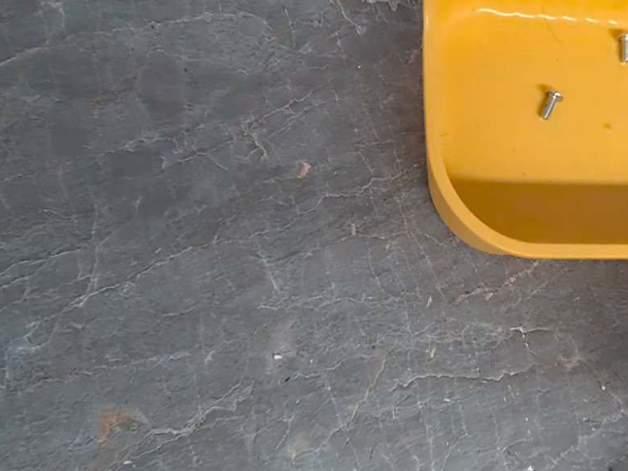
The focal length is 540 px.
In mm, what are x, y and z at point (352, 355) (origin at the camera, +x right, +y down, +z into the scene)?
(22, 56, 277)

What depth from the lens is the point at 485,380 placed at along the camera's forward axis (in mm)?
272

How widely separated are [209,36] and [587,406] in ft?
0.901

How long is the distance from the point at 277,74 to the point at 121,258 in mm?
116

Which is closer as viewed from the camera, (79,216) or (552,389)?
(552,389)

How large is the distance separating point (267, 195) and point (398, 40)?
0.365 feet

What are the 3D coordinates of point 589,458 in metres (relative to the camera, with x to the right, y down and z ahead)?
(0.144, 0.110, 0.262)

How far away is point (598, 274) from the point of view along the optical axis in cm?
28.0

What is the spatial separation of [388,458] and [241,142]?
167 millimetres

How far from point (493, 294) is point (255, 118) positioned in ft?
0.505

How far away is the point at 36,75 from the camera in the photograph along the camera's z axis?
1.008ft

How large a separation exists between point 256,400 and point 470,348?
0.108 m

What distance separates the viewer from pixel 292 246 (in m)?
0.288

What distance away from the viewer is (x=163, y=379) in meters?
0.279

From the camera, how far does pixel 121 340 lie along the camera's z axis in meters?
0.283

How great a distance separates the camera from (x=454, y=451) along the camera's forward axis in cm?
26.7

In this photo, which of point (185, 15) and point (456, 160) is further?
point (185, 15)

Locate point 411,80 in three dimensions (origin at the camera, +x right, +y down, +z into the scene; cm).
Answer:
(5.7, -8.3, 30.2)

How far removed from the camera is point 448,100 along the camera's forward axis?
296 mm

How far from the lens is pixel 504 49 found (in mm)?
301
